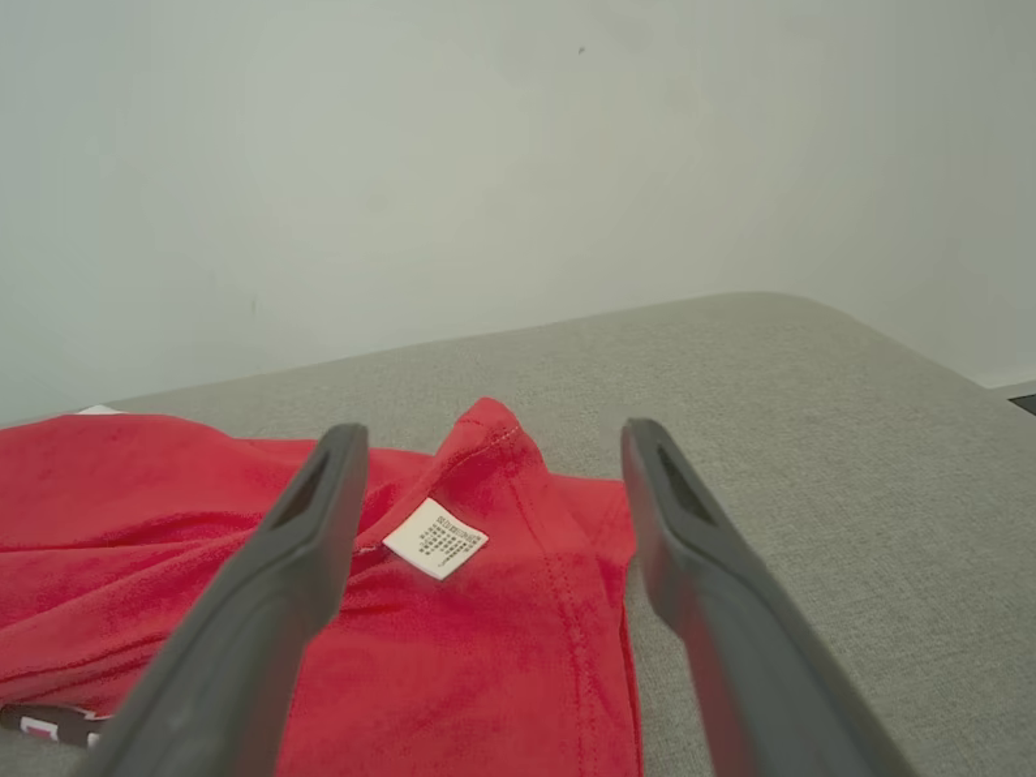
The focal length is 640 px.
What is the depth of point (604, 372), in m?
0.405
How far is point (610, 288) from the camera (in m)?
0.706
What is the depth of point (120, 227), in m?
0.613
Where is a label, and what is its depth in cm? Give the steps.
Position in the image: (435, 539)
Opposite edges: (404, 520), (465, 561)
Size in the image = √((465 − 404)² + (561 − 520)²) = 73 px
Real size ≈ 2.9 cm
Depth = focal length × real size ÷ size in the image = 640 × 2.9 ÷ 73 = 25.4 cm
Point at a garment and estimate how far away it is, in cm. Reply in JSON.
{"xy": [8, 557], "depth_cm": 24.4}
